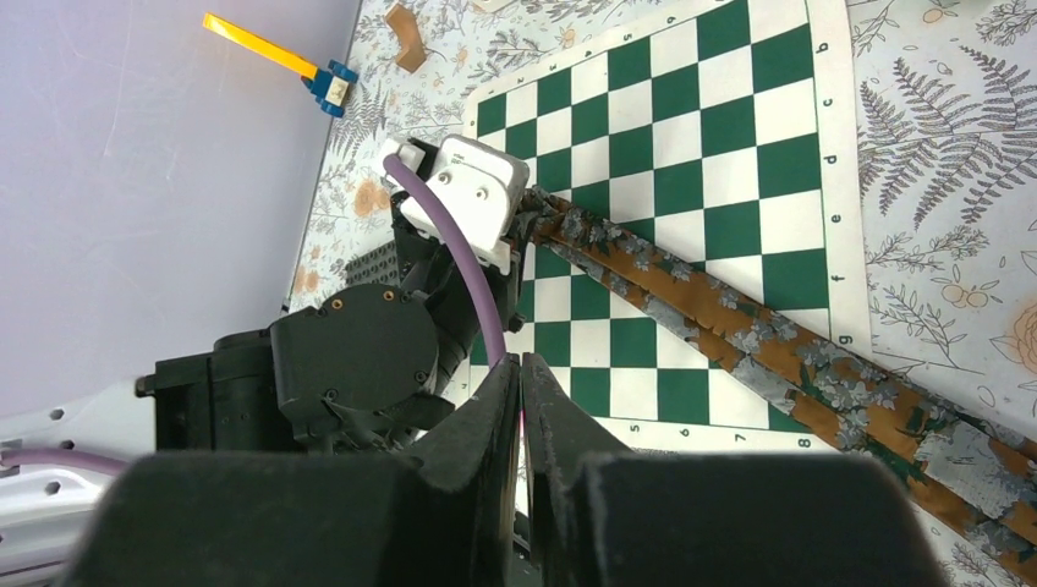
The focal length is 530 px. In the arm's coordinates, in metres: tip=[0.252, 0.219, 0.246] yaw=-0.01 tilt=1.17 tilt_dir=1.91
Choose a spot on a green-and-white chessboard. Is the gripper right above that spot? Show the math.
Green-and-white chessboard: at (681, 125)
Going straight down, the gripper lands at: (762, 378)
Error right in the picture ≈ -0.043 m
Error up in the picture ≈ 0.184 m
Picture right, in the arm's axes = (cos(yaw), sin(yaw)) = (cos(-0.01), sin(-0.01)) = (1.000, -0.010)
Picture up, in the arm's axes = (-sin(yaw), cos(yaw)) = (0.010, 1.000)
Move = error right × picture right + error up × picture up = -0.043 × (1.000, -0.010) + 0.184 × (0.010, 1.000) = (-0.041, 0.184) m
Target = tip + move = (0.252, 0.219) + (-0.041, 0.184) = (0.211, 0.403) m
Distance to move = √((-0.041)² + 0.184²) = 0.189 m
Lined up (within 0.02 m)? 0.189 ≥ 0.02, so no
